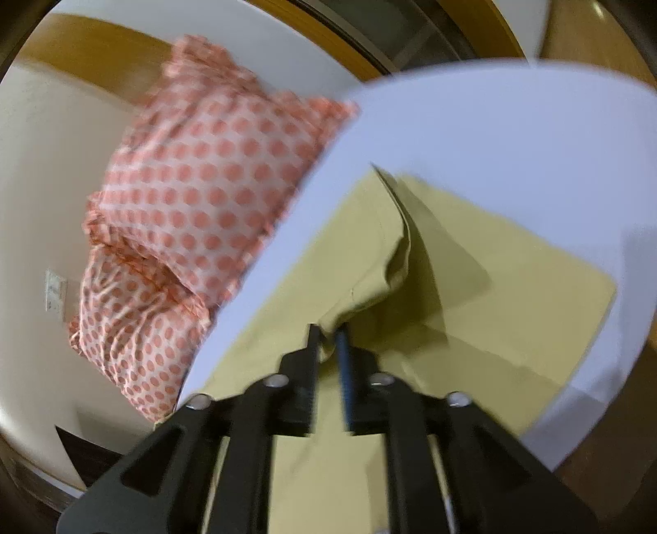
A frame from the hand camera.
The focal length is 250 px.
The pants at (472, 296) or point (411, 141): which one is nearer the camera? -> pants at (472, 296)
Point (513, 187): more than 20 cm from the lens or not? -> no
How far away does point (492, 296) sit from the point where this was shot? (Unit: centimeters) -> 10.3
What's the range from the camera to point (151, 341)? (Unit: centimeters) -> 44.3
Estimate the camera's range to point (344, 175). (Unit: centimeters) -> 27.0
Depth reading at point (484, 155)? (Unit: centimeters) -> 13.7
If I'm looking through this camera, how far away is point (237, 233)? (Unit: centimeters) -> 35.5
